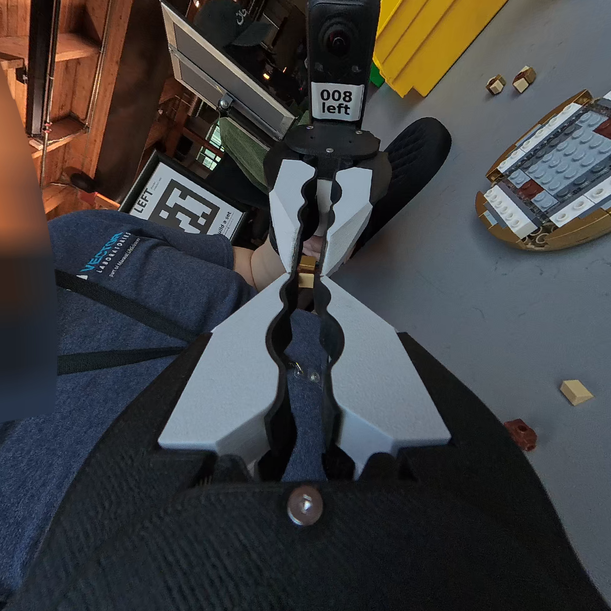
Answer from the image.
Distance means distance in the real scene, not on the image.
As the crow flies, point [311, 442] to point [529, 54] is 39.2 cm.
Point [311, 442] appears at a camera distance of 25.2 cm.
In camera coordinates, point [529, 54] has a depth of 25.6 cm.
The range from the camera to point [76, 394] is 24.0 cm.
The distance from the camera to point [327, 100] is 22.5 cm.
